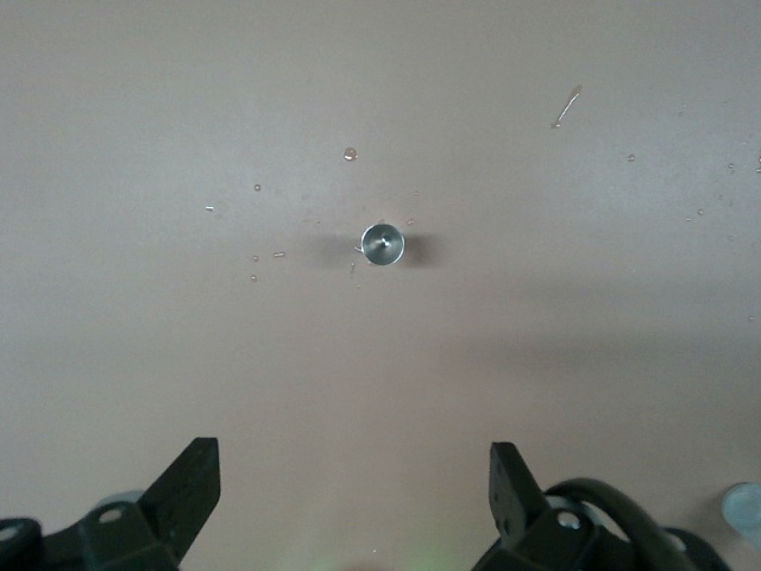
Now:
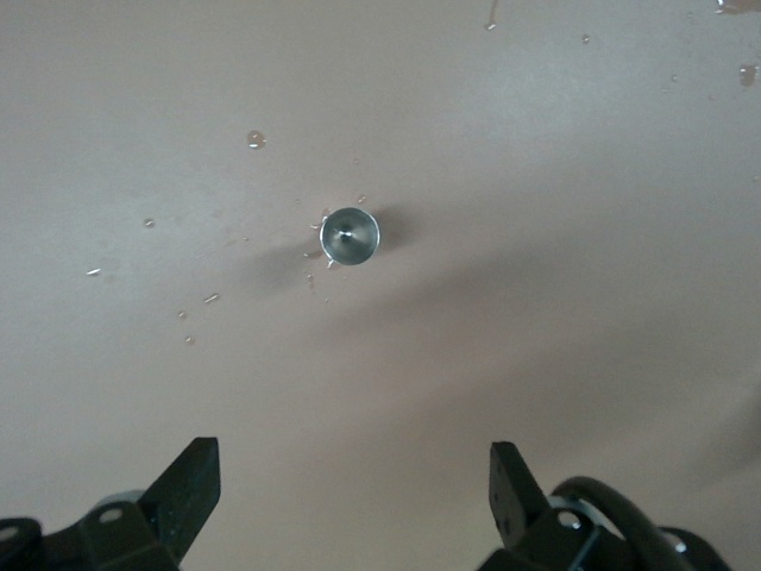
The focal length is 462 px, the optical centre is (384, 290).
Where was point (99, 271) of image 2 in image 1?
[213, 209]
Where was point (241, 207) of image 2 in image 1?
[323, 198]
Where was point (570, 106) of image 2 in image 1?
[600, 206]
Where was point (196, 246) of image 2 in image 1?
[282, 215]
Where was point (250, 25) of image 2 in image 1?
[375, 74]
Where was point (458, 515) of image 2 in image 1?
[398, 491]
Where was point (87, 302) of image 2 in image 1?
[198, 227]
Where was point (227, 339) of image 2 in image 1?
[279, 287]
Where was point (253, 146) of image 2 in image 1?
[347, 158]
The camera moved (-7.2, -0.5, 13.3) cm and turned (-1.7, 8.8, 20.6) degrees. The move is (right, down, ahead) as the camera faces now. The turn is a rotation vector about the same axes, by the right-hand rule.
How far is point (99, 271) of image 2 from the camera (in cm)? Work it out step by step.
Match in image 1: (213, 209)
Lens distortion: small
Corrected for the turn = (213, 209) rotated by (1.7, -8.8, -20.6) degrees = (105, 272)
Disparity in x = 105 - 99 = 6 px, too small to triangulate
Depth by eye ≈ 45.4 cm
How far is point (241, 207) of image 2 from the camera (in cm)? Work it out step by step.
Match in image 1: (323, 198)
Lens distortion: small
Corrected for the turn = (323, 198) rotated by (1.7, -8.8, -20.6) degrees = (217, 222)
Disparity in x = 217 - 241 = -24 px
Pixels from centre = 217 - 384 = -167 px
Depth = (focal length * move right - pixels from centre * move ahead) / disparity = (462 * (-7.2) - (-167) * 13.3) / (-24) = (-3326.4 - (-2221.1)) / (-24) = -1105.3 / (-24) = 46.1 cm
